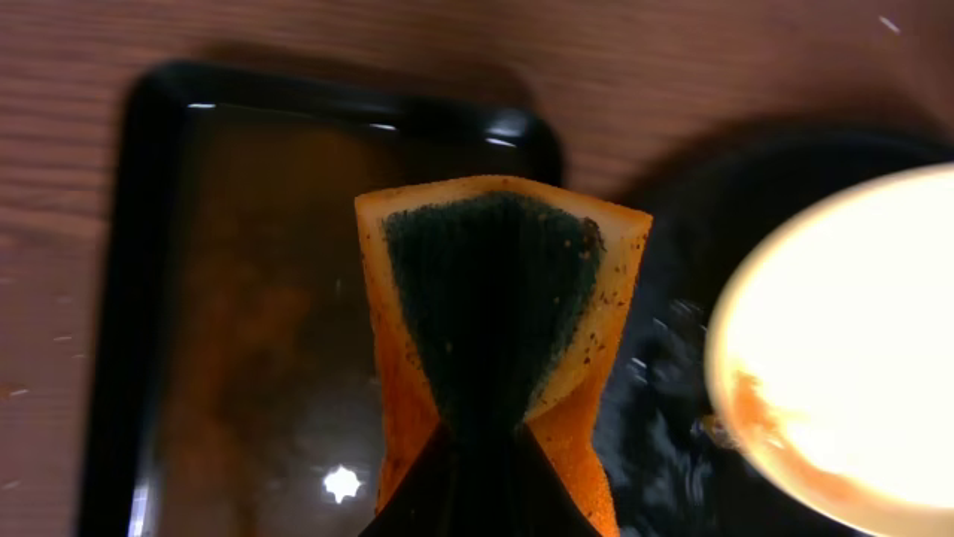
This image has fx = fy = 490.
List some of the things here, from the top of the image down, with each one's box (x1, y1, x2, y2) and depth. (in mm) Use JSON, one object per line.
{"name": "black rectangular tray", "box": [76, 63, 562, 537], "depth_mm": 216}
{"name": "black round pan", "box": [593, 127, 954, 537], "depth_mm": 260}

